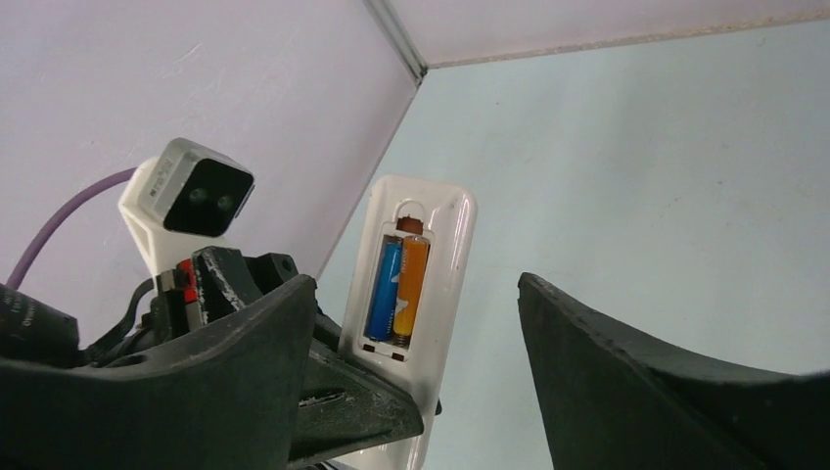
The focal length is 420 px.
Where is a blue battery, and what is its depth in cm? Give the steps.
Position in the image: (385, 299)
Edges: (378, 340), (391, 238)
Span in pixels = √((391 - 378)² + (340 - 238)²) = 103 px
True span ≈ 4.3 cm
Depth = focal length · true span / span in pixels = 420 · 4.3 / 103 = 17.5 cm
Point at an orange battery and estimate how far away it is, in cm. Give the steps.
Position in the image: (416, 244)
Edges: (399, 345), (417, 236)
Span in pixels = √((417 - 399)² + (345 - 236)²) = 110 px
True span ≈ 4.6 cm
Depth = focal length · true span / span in pixels = 420 · 4.6 / 110 = 17.6 cm
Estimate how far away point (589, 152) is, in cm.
57.9
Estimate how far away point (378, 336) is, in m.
0.177
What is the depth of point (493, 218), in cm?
59.8
